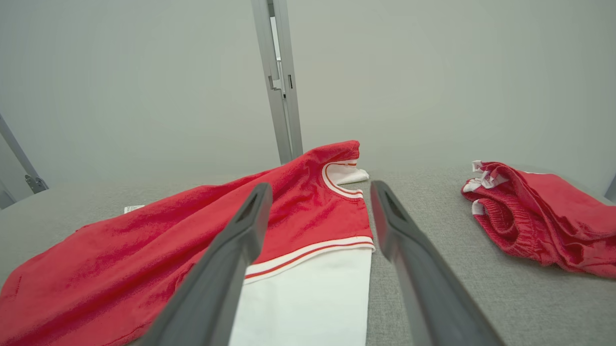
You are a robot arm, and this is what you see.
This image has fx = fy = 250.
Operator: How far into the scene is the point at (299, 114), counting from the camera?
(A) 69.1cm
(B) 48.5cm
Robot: A
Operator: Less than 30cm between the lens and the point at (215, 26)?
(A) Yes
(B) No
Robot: B
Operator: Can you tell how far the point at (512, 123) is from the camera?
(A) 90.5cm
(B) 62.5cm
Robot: B
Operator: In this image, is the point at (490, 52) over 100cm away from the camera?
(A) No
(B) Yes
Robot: A
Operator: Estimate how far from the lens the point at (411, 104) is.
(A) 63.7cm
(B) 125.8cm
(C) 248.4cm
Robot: A
